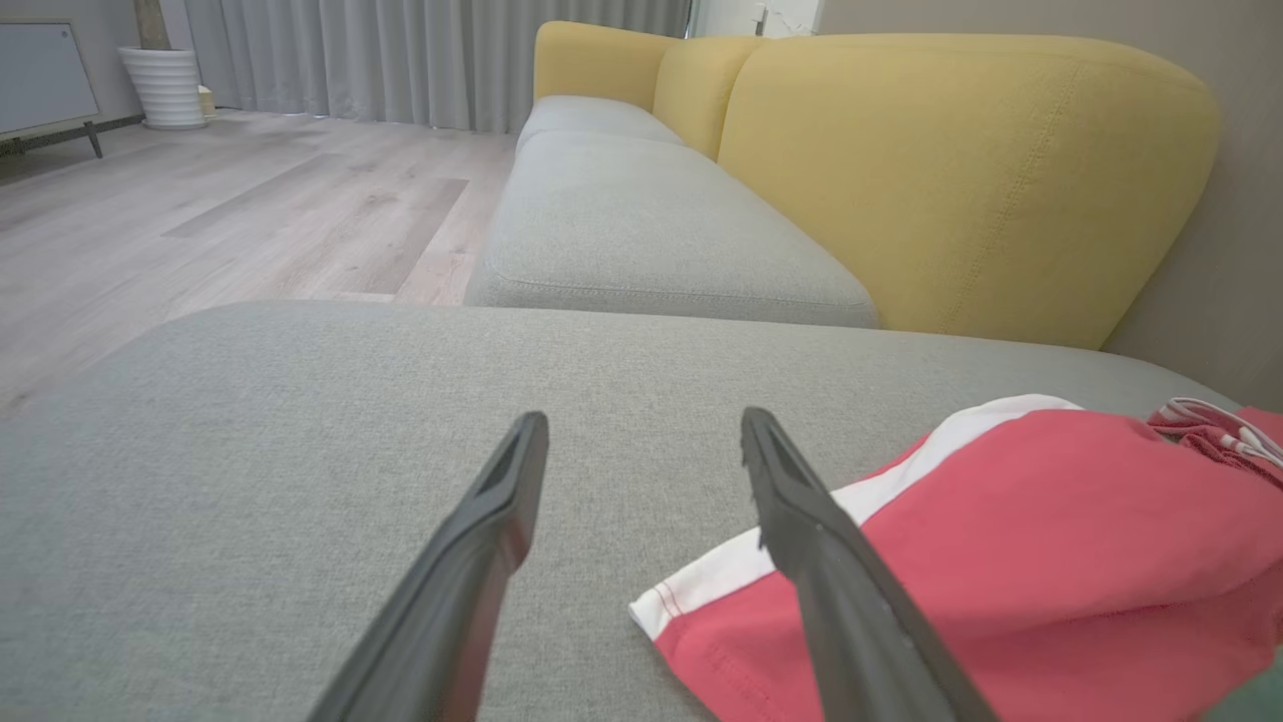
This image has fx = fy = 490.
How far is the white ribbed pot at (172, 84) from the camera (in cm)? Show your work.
Physical size ≈ 29.1 cm
Endpoints: (136, 92), (197, 80)
Size in the image = √((197 - 136)² + (92 - 80)²) = 62 px
Distance = focal length · physical size / size in the image = 490 · 29.1 / 62 = 230.0 cm
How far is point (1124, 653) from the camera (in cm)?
17.8
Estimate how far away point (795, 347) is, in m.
0.43
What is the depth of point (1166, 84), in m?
0.51
